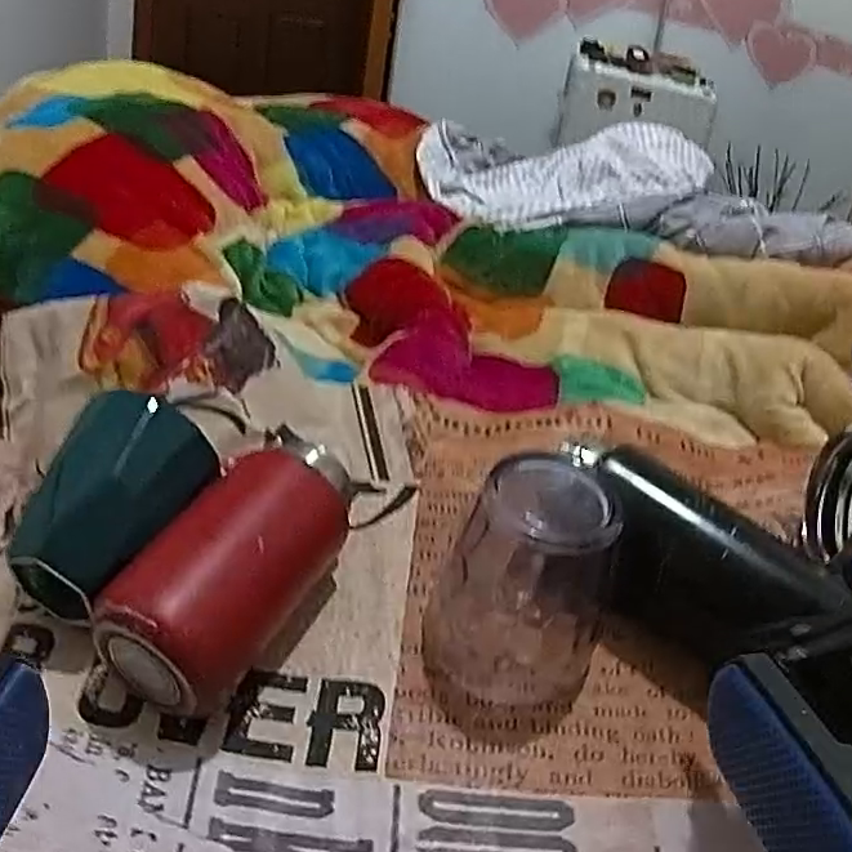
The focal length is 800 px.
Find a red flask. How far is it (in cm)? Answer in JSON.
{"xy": [223, 575], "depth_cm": 28.2}
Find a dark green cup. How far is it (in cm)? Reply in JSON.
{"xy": [107, 498], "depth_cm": 29.8}
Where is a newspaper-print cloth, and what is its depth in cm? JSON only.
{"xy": [249, 846], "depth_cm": 24.8}
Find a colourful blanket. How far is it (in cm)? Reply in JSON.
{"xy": [326, 214], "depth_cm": 90.0}
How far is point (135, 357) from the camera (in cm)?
55.7
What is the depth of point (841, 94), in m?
1.850
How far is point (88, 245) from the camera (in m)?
0.642
